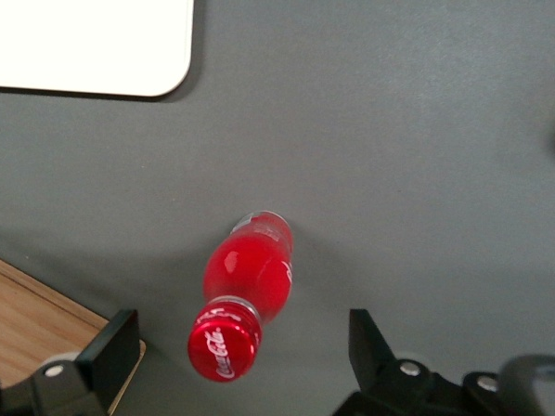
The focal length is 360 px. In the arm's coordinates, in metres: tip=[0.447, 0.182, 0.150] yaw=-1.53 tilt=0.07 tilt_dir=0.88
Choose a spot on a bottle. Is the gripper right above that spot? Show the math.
Bottle: at (243, 285)
Spot straight below the gripper: (239, 316)
Error right in the image ≈ -0.001 m
Error up in the image ≈ 0.005 m
Image right, in the arm's axes = (cos(yaw), sin(yaw)) = (cos(-1.53), sin(-1.53)) = (0.041, -0.999)
Image up, in the arm's axes = (-sin(yaw), cos(yaw)) = (0.999, 0.041)
Move = error right · image right + error up · image up = -0.001 · (0.041, -0.999) + 0.005 · (0.999, 0.041) = (0.005, 0.001) m
Goal = tip + move = (0.447, 0.182) + (0.005, 0.001) = (0.452, 0.183) m
Length of the move = √(0.005² + 0.001²) = 0.005 m
Lined up (within 0.02 m)? 0.005 < 0.02, so yes
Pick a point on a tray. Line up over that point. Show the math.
Tray: at (81, 25)
Spot straight below the gripper: (239, 316)
Error right in the image ≈ -0.152 m
Error up in the image ≈ 0.188 m
Image right, in the arm's axes = (cos(yaw), sin(yaw)) = (cos(-1.53), sin(-1.53)) = (0.041, -0.999)
Image up, in the arm's axes = (-sin(yaw), cos(yaw)) = (0.999, 0.041)
Move = error right · image right + error up · image up = -0.152 · (0.041, -0.999) + 0.188 · (0.999, 0.041) = (0.182, 0.160) m
Goal = tip + move = (0.447, 0.182) + (0.182, 0.160) = (0.629, 0.342) m
Length of the move = √(0.182² + 0.160²) = 0.242 m
Already lined up (within 0.02 m)? 0.242 ≥ 0.02, so no
